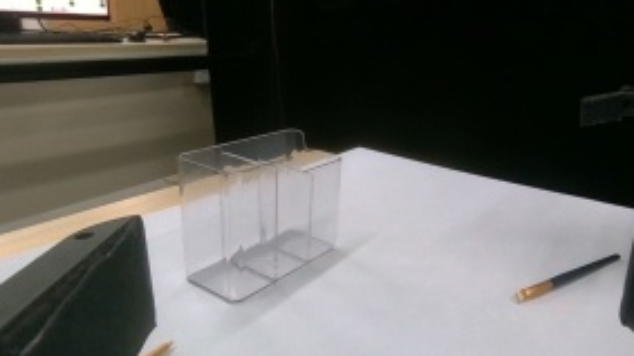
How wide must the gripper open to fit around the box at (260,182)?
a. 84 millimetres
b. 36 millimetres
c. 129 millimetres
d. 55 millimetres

c

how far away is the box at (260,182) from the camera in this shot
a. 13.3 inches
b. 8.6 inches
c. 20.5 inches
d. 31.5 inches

a

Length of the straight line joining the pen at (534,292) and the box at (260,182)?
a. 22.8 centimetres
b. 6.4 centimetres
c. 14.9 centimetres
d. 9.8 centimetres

a

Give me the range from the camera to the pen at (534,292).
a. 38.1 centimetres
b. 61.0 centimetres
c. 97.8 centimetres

a

